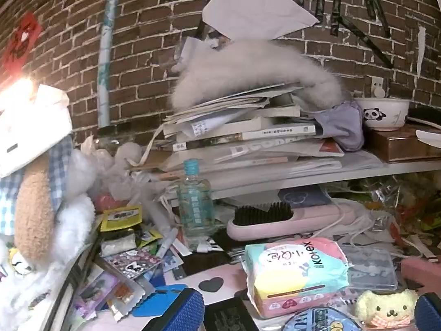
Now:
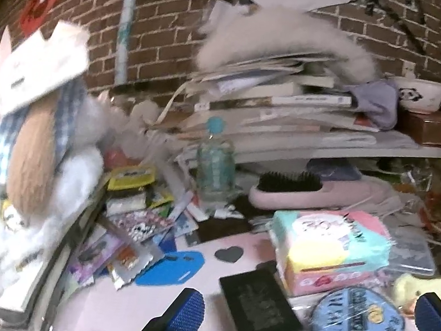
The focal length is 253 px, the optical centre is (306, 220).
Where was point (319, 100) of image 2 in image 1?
[286, 131]
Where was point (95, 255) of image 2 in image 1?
[96, 292]
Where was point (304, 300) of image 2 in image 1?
[274, 322]
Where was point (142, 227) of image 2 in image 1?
[134, 265]
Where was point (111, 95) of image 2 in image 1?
[96, 137]
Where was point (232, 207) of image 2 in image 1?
[212, 241]
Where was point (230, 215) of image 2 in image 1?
[211, 249]
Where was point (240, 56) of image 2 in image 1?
[211, 94]
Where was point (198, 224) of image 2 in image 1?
[183, 259]
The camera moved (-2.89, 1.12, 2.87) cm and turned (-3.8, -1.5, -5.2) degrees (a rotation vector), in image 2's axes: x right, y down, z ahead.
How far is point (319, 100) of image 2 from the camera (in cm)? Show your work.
In image 1: (286, 131)
Lens distortion: too large to triangulate
Estimated depth: about 36.0 cm
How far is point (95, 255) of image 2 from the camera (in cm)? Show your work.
In image 1: (96, 292)
Lens distortion: too large to triangulate
Estimated depth: about 18.4 cm
